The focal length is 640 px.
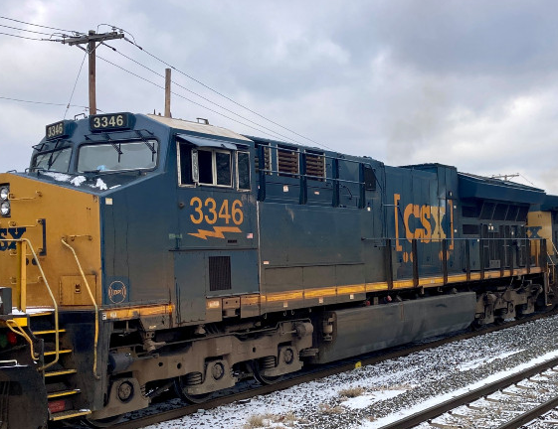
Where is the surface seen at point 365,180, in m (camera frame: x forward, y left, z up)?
(12.39, -1.68, 0.66)

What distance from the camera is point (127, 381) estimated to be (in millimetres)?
8182

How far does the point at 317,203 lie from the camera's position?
1116 cm

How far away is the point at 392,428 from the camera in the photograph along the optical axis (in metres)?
7.42

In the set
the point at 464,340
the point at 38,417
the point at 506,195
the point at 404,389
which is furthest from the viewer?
the point at 506,195

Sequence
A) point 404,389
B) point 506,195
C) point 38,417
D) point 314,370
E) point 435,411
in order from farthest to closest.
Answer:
point 506,195, point 314,370, point 404,389, point 435,411, point 38,417

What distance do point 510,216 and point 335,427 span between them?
12117 millimetres

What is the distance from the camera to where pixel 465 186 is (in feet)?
52.2

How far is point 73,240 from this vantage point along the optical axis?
802cm

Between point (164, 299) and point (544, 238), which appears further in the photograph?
point (544, 238)

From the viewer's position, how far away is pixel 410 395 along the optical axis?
9.23 meters

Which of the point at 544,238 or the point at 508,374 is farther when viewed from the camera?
the point at 544,238

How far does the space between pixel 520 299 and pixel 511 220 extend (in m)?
2.32

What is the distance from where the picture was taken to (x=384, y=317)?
476 inches

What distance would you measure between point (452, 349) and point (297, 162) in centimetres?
558

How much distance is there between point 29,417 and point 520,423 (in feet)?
18.2

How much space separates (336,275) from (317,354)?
1415 millimetres

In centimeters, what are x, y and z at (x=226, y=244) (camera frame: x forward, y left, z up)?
(930, 73, -44)

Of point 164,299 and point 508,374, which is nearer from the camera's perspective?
point 164,299

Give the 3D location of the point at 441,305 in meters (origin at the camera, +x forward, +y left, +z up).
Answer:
(13.72, -3.55, -1.99)

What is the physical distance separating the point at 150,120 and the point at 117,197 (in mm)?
1292

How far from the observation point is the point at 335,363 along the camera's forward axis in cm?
1237

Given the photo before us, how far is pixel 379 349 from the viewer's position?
12.5 metres
